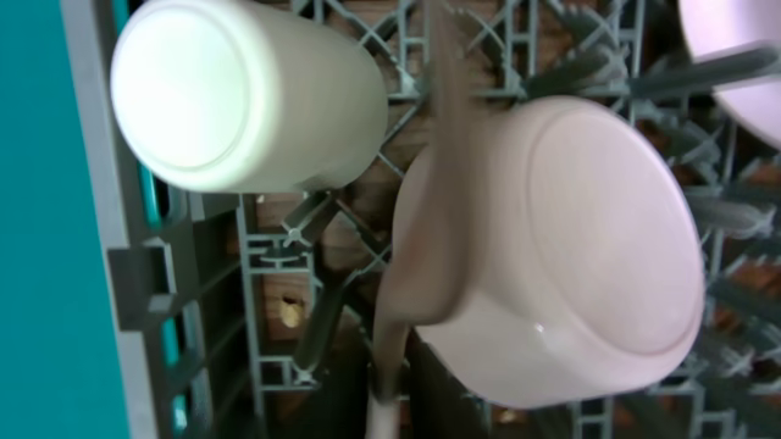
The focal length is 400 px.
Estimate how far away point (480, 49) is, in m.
0.19
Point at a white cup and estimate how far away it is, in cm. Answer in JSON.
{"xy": [250, 99], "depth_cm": 10.7}
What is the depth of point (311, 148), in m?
0.13
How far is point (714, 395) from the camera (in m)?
0.21
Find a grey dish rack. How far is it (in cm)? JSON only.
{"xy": [183, 282], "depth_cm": 15.7}
